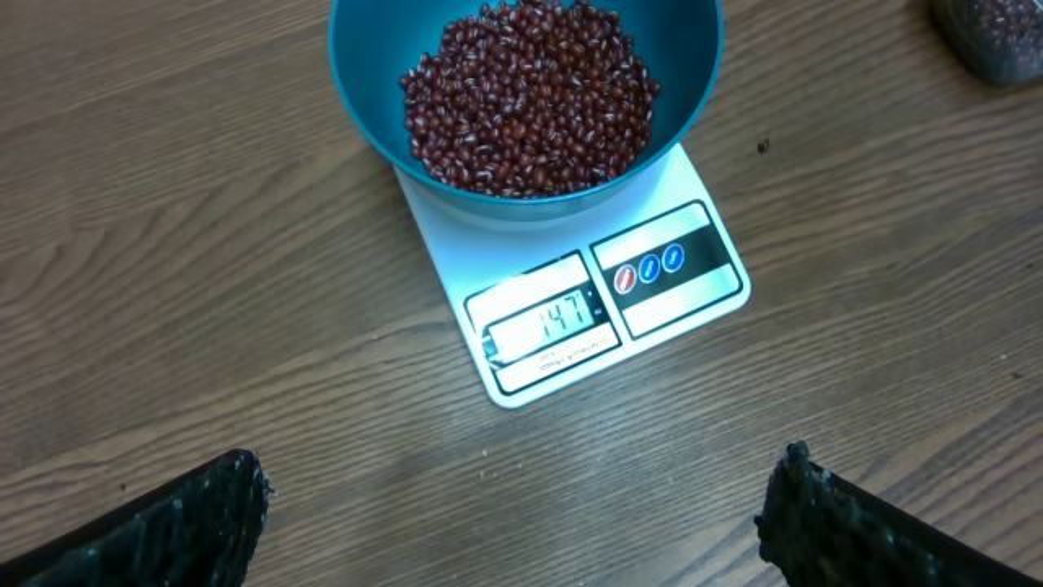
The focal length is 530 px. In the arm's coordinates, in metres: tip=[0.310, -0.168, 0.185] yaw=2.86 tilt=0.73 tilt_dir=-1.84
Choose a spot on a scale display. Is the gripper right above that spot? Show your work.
Scale display: pixel (554, 318)
Going straight down, the gripper lands at: (525, 456)
Error right in the picture: about 0.015 m
Error up in the picture: about 0.071 m
Picture right, in the arm's axes = (cos(yaw), sin(yaw)) = (cos(2.86), sin(2.86)) = (-0.961, 0.278)
Picture up, in the arm's axes = (-sin(yaw), cos(yaw)) = (-0.278, -0.961)
Move = error right * picture right + error up * picture up = 0.015 * (-0.961, 0.278) + 0.071 * (-0.278, -0.961) = (-0.034, -0.064) m
New position = tip + move = (0.310, -0.168) + (-0.034, -0.064) = (0.276, -0.232) m
Distance to move = sqrt((-0.034)^2 + (-0.064)^2) = 0.072 m
Lined up (within 0.02 m)? 0.072 >= 0.02, so no
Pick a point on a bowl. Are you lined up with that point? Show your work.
Bowl: pixel (362, 85)
Going straight down, the gripper lands at: (525, 456)
Error right in the picture: about -0.074 m
Error up in the picture: about 0.162 m
Picture right, in the arm's axes = (cos(yaw), sin(yaw)) = (cos(2.86), sin(2.86)) = (-0.961, 0.278)
Picture up, in the arm's axes = (-sin(yaw), cos(yaw)) = (-0.278, -0.961)
Move = error right * picture right + error up * picture up = -0.074 * (-0.961, 0.278) + 0.162 * (-0.278, -0.961) = (0.026, -0.176) m
New position = tip + move = (0.310, -0.168) + (0.026, -0.176) = (0.336, -0.344) m
Distance to move = sqrt(0.026^2 + (-0.176)^2) = 0.178 m
Lined up (within 0.02 m)? 0.178 >= 0.02, so no
